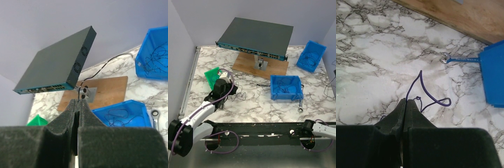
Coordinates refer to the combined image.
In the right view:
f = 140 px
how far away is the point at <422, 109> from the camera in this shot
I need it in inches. 10.2 in
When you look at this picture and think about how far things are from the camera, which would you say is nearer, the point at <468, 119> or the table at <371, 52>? the table at <371, 52>
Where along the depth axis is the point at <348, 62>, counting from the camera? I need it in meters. 0.207 m
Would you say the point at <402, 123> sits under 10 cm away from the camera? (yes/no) yes
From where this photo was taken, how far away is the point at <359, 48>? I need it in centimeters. 21.8 cm
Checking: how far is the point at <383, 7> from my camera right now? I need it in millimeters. 246 mm
